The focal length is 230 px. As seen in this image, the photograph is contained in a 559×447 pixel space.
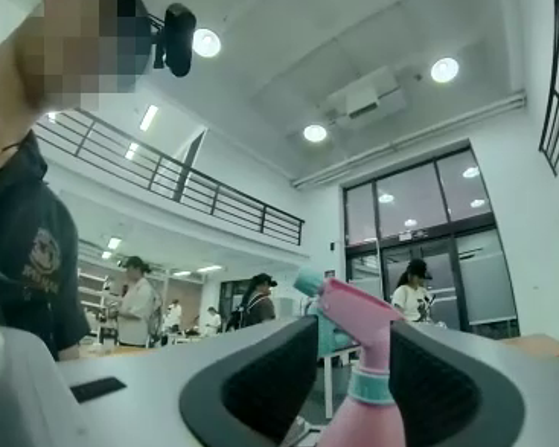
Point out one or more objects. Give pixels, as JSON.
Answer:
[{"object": "teal collar", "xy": [369, 388]}]

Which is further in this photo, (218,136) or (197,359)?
(218,136)

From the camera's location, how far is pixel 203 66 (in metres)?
3.891

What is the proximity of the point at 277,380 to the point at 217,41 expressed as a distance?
15.276 ft

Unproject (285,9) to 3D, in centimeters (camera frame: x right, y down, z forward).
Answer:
(-14.7, -330.0, 285.9)

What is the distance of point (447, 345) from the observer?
5.7 centimetres

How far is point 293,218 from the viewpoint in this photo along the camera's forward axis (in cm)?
570.8

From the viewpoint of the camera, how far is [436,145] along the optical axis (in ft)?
12.592

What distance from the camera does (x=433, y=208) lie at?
387.3 centimetres

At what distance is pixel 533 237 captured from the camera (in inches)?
84.41

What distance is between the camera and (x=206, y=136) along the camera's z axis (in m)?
4.895

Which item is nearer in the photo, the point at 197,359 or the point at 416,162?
the point at 197,359

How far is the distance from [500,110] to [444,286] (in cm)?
372.1

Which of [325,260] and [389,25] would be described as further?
[325,260]

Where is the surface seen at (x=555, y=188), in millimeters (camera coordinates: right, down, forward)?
(4268, -509, 1923)

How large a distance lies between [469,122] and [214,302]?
7.413 metres

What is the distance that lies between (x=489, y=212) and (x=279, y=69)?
4.706 meters

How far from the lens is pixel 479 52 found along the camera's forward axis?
2384 millimetres
